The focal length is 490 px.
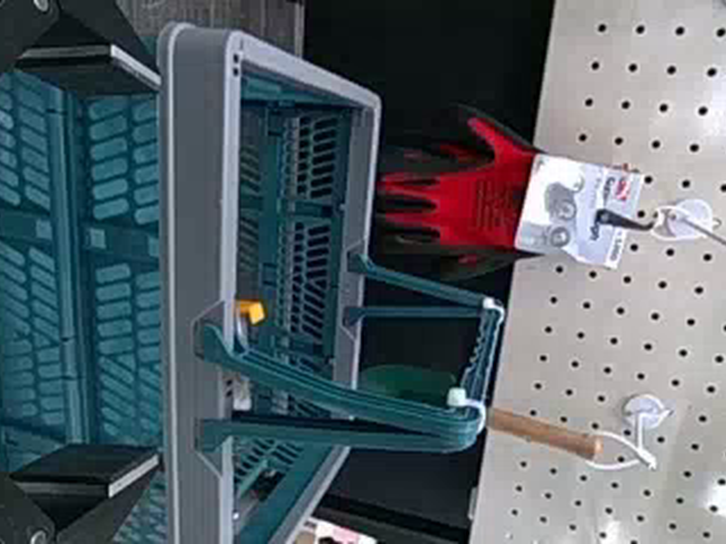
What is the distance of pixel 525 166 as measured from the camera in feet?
1.239

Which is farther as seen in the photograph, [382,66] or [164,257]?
[382,66]

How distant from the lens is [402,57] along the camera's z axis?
498 millimetres

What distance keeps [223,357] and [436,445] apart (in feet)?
0.316

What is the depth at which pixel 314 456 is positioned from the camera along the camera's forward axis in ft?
1.368

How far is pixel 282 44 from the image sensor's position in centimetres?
52.4

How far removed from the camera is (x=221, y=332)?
0.214m

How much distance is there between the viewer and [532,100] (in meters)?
0.459

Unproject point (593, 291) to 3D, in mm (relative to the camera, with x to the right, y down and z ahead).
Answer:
(207, 17, 427)

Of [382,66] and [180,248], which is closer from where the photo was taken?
[180,248]

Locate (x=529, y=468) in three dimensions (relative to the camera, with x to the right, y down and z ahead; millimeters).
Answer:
(168, 198, 484)

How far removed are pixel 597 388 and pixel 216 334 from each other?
14.70 inches

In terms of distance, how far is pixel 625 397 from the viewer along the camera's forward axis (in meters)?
0.437

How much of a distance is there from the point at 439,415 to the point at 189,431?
0.117 metres

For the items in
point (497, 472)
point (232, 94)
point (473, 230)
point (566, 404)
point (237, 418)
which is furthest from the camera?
point (497, 472)

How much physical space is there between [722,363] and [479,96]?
1.081 feet

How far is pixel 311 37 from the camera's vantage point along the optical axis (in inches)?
20.86

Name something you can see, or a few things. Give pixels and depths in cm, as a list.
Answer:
- grey-rimmed teal plastic basket (184, 227): 20.9 cm
